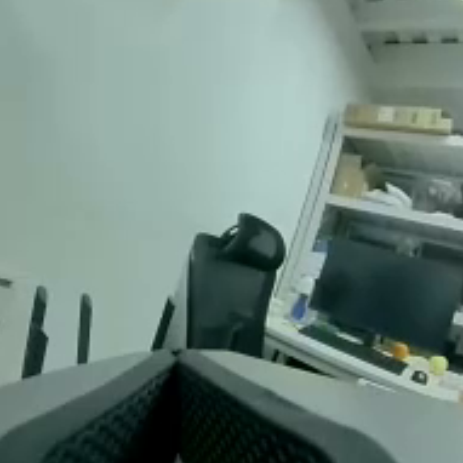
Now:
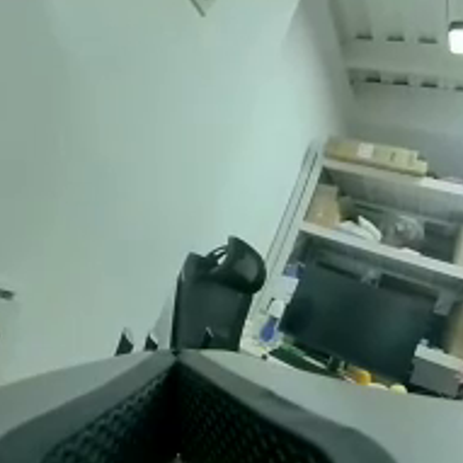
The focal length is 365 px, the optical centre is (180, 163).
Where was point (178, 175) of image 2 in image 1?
[173, 154]
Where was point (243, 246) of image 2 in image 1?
[257, 222]
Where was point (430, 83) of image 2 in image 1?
[450, 38]
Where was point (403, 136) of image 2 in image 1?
[427, 96]
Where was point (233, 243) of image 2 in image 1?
[245, 220]
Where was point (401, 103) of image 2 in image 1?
[422, 61]
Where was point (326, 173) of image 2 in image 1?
[348, 142]
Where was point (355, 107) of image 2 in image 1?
[375, 71]
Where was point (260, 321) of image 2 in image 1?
[291, 299]
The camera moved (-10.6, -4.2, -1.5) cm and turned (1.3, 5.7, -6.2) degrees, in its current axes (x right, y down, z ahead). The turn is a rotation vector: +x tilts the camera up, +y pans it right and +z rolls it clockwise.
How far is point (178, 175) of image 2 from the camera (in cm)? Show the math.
In image 1: (173, 154)
Lens distortion: small
With the camera's turn undone = (173, 154) rotated by (-1.3, -5.7, 6.2) degrees = (137, 160)
Disparity in x = 137 - 178 = -41 px
Pixels from centre = 137 - 180 = -43 px
Depth = (focal length × move right - pixels from centre × move ahead) / disparity = (365 × (-10.6) - (-43) × (-1.5)) / (-41) = (-3869 - 64.5) / (-41) = -3933.5 / (-41) = 95.9 cm
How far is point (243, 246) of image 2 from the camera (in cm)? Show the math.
In image 1: (257, 222)
Lens distortion: small
With the camera's turn undone = (257, 222) rotated by (-1.3, -5.7, 6.2) degrees = (213, 236)
Disparity in x = 213 - 243 = -30 px
Pixels from centre = 213 - 180 = 33 px
Depth = (focal length × move right - pixels from centre × move ahead) / disparity = (365 × (-10.6) - 33 × (-1.5)) / (-30) = (-3869 - (-49.5)) / (-30) = -3819.5 / (-30) = 127.3 cm
